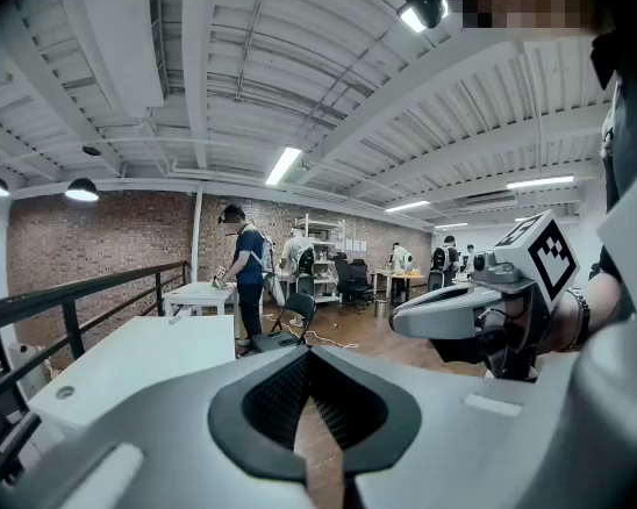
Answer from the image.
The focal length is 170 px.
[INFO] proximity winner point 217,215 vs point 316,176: point 217,215
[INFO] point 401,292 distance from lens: 15.2 ft
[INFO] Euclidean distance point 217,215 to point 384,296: 15.9 ft
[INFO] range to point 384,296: 16.2 ft
